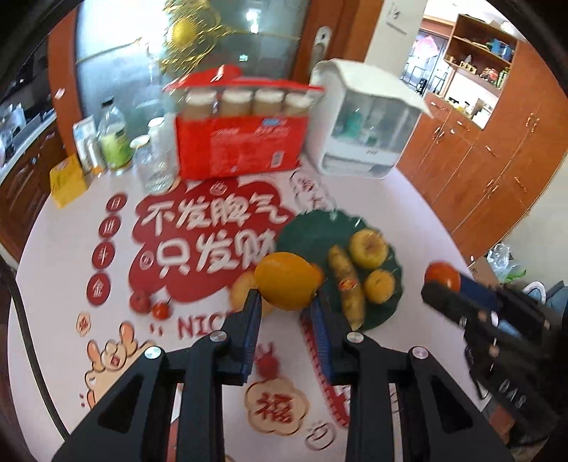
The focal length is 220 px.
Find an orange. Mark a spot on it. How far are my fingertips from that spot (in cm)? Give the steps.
Where the fingertips would meet: pixel (282, 297), depth ~ 13.1 cm
Orange: pixel (288, 281), depth ~ 10.9 cm
Ahead = object depth - fingertip depth = 10.9 - 13.1 = -2.2 cm
Right of the fingertips ~ 0.3 cm
Down from the fingertips ~ -1.4 cm
Distance = sqrt(ahead**2 + right**2 + down**2) = sqrt((-2.2)**2 + 0.3**2 + (-1.4)**2) = 2.6 cm
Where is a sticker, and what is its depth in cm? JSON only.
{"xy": [346, 284], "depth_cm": 31.7}
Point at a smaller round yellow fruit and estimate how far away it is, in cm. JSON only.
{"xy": [380, 286], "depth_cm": 31.3}
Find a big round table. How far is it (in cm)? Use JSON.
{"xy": [408, 199], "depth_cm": 57.7}
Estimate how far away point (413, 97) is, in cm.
38.0
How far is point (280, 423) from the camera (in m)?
0.212
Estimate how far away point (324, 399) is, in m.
0.241
